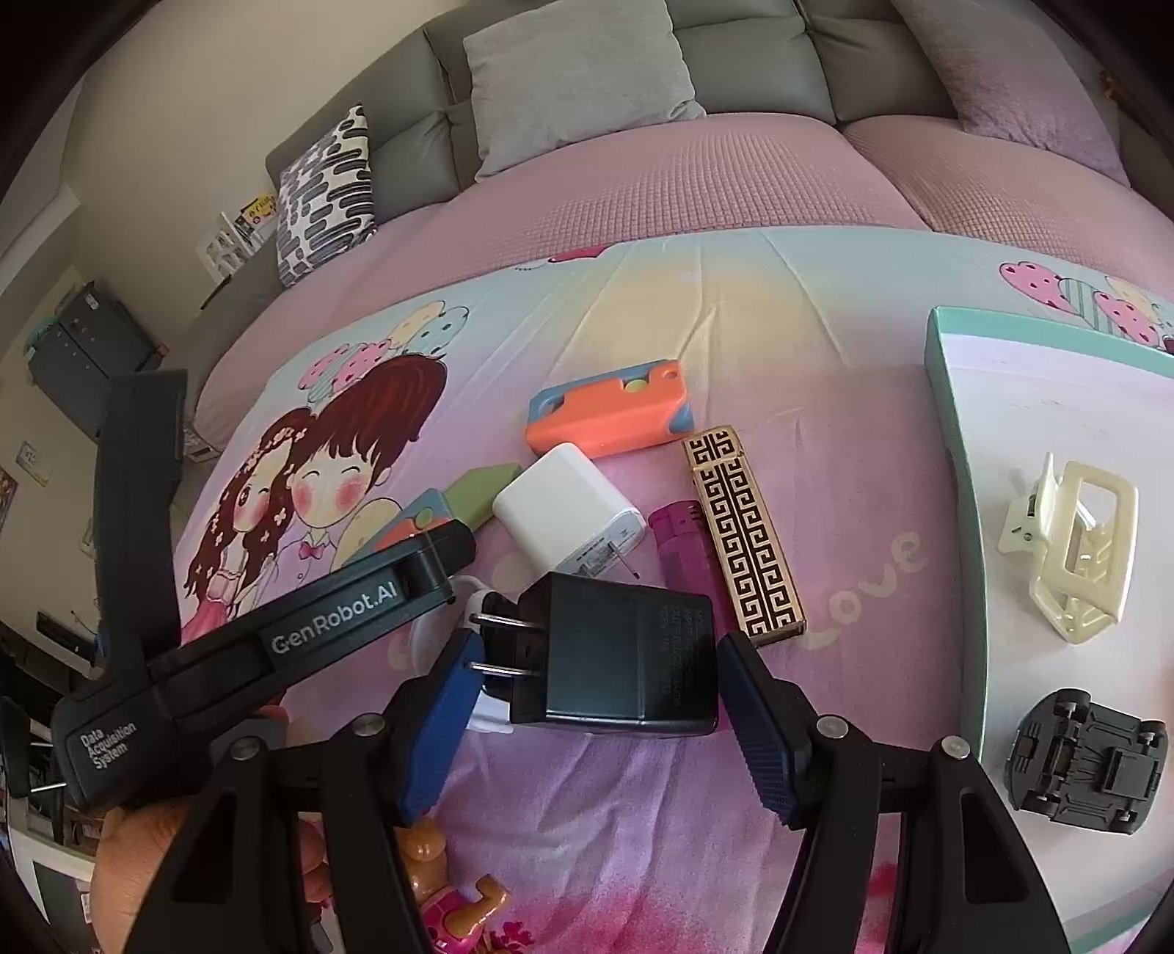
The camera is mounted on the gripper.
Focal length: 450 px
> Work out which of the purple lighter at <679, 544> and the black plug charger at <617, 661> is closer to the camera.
the black plug charger
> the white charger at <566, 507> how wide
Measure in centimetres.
approximately 3.9 centimetres
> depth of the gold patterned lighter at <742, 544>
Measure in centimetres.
approximately 13.8 centimetres
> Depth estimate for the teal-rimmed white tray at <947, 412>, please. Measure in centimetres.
approximately 12.0 centimetres
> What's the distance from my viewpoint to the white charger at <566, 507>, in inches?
approximately 6.2 inches
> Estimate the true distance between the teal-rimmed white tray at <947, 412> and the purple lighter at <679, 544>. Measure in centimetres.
approximately 11.0 centimetres
